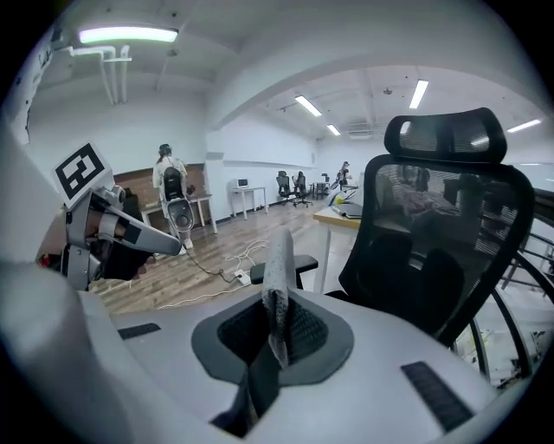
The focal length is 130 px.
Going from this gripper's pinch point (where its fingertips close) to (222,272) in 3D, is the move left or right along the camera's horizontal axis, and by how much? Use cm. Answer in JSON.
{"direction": "left", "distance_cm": 61.4}

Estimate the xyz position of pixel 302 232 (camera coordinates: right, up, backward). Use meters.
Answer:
(0.422, -0.155, -2.259)

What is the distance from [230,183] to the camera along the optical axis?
3.12 m

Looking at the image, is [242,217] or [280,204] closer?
[242,217]

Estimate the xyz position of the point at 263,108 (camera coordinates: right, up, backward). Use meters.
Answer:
(-0.432, 3.348, -3.059)

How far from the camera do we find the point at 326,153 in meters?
5.42

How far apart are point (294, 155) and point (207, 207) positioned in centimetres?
370.2

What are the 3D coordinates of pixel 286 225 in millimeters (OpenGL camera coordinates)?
(176, -21, -2685)

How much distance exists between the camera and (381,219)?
0.36 m

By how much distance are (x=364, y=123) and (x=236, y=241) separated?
5.97 m

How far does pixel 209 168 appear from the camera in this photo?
8.458 feet

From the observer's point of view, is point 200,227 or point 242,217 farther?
point 242,217

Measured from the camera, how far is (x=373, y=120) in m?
3.39

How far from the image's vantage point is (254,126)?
3.15 meters

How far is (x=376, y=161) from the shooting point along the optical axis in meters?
0.38

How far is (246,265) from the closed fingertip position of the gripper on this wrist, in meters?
1.45

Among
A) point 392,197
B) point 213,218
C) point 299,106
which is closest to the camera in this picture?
point 392,197

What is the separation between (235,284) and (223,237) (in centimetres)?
124.1

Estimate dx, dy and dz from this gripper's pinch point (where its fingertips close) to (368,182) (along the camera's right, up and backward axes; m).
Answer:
(0.337, 0.206, -0.306)

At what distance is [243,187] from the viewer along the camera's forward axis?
3114mm

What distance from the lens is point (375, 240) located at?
0.38 metres

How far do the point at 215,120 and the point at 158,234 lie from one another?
2.97 metres

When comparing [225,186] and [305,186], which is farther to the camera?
[305,186]

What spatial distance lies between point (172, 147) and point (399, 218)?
10.668 feet

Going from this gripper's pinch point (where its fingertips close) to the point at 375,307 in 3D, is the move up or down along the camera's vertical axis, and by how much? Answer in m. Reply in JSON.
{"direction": "down", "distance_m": 0.238}

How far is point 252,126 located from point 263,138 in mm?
503

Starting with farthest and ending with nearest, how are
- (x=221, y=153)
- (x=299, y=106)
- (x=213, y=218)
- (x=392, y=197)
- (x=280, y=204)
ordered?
(x=280, y=204), (x=299, y=106), (x=221, y=153), (x=213, y=218), (x=392, y=197)
